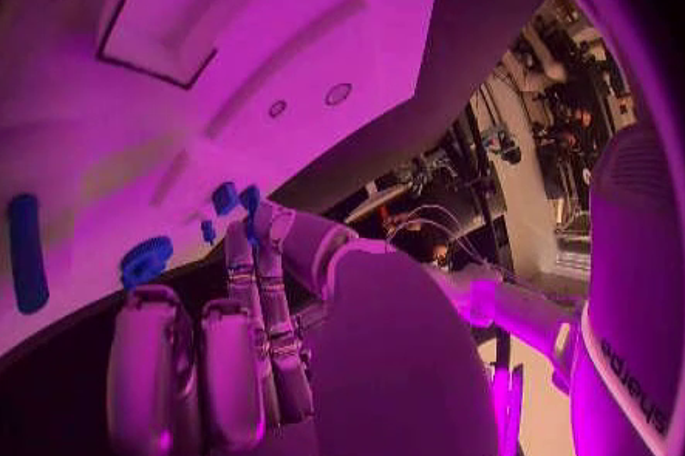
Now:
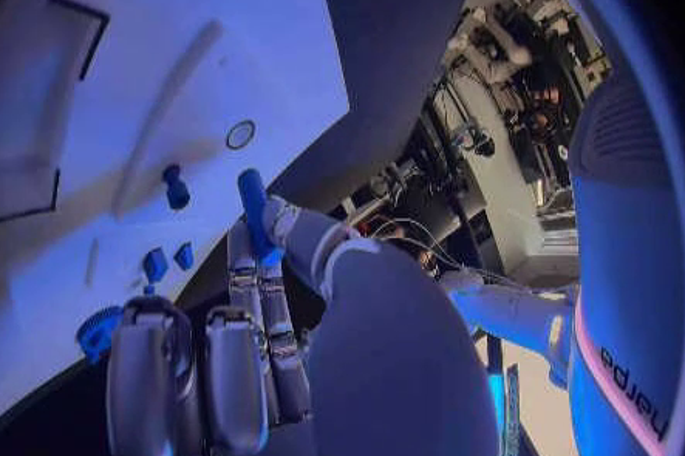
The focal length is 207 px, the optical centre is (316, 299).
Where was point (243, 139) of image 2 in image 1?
[339, 98]
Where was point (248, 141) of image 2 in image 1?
[342, 100]
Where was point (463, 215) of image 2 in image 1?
[488, 214]
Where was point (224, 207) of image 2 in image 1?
[293, 158]
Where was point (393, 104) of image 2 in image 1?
[445, 98]
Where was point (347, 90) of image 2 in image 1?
[418, 77]
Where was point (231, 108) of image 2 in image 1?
[342, 67]
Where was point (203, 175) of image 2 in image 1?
[296, 119]
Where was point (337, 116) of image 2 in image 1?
[402, 98]
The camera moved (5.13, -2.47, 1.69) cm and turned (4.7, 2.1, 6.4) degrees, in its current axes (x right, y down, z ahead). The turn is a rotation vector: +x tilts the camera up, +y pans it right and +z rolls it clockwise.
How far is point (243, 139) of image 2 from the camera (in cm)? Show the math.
Same point in image 1: (339, 98)
Lens distortion: too large to triangulate
Estimated depth ≈ 12.9 cm
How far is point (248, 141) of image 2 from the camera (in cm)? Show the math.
Same point in image 1: (342, 100)
Lens distortion: too large to triangulate
Estimated depth ≈ 13.4 cm
